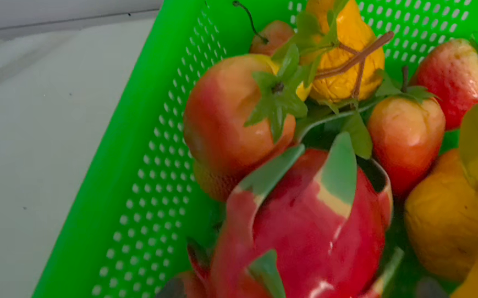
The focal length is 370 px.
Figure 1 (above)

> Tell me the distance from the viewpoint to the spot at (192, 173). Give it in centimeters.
26.2 cm
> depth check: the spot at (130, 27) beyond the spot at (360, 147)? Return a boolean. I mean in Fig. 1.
True
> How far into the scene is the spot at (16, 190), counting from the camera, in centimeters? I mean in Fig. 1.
29.4 cm
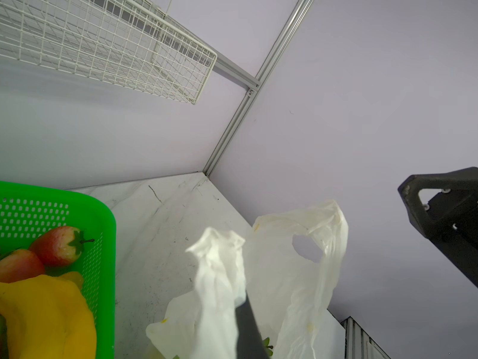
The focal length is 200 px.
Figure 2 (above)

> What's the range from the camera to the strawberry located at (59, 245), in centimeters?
30.4 cm
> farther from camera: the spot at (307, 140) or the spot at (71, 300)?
The spot at (307, 140)
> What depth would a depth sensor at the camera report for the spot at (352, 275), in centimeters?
67.6 cm
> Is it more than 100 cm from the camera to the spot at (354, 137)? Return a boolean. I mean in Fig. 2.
False
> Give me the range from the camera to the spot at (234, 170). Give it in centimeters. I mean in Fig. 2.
84.8 cm
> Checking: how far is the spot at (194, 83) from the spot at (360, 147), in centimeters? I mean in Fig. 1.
11.2 cm
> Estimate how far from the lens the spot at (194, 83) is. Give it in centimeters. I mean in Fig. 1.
24.2 cm
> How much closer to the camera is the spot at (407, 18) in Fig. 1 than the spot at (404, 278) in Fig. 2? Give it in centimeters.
35.5 cm
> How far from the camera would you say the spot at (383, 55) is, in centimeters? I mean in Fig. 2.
57.1 cm
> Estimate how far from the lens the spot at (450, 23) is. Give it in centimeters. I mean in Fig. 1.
24.7 cm
